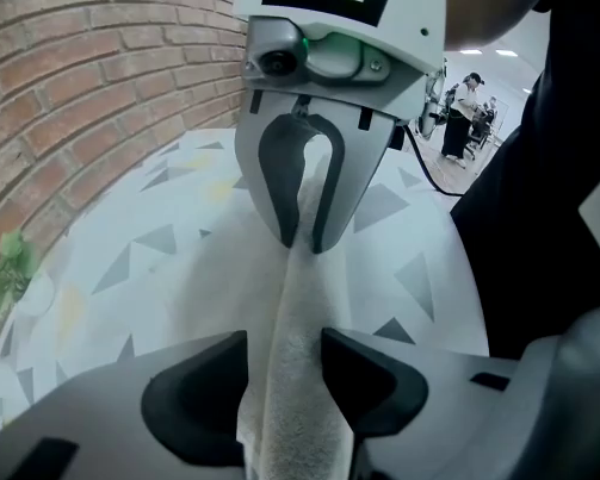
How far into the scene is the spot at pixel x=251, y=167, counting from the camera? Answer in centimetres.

11.5 cm

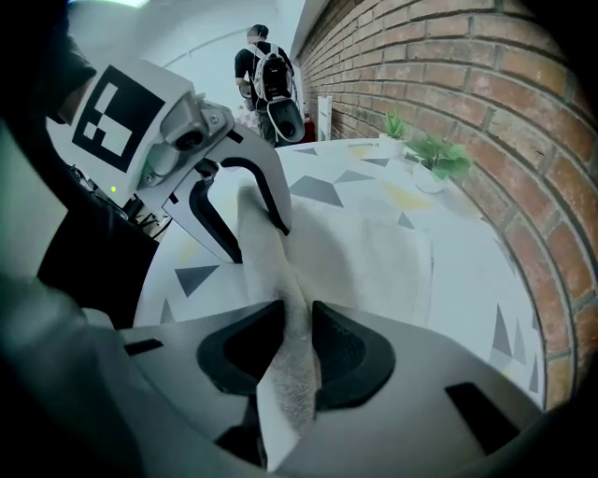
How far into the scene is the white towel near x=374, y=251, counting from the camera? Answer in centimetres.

14.9 cm

